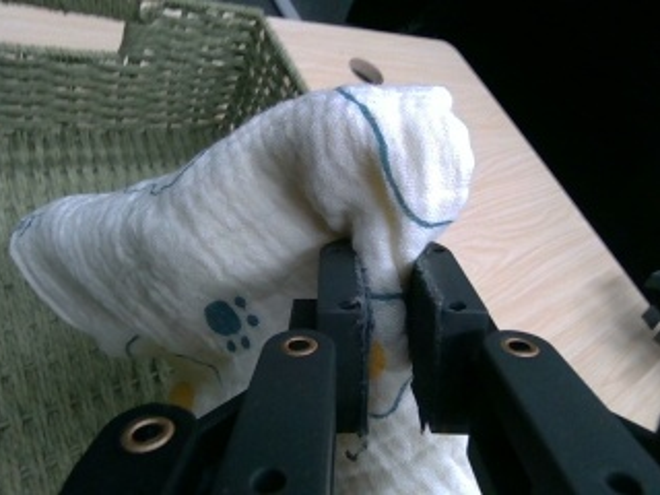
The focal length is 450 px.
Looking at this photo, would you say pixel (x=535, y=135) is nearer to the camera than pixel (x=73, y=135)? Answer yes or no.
no
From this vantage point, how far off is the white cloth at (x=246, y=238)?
approximately 12.0 centimeters
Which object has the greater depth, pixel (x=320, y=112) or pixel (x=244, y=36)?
pixel (x=244, y=36)
